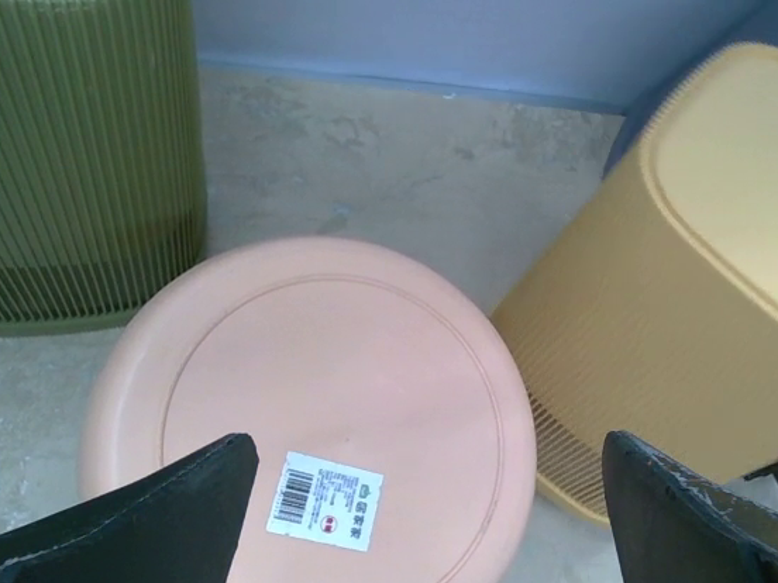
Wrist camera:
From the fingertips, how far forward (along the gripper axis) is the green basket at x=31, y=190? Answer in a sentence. The along-axis distance from the fingertips to the green basket at x=31, y=190 works out to 0.166 meters.
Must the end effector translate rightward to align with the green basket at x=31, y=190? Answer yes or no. no
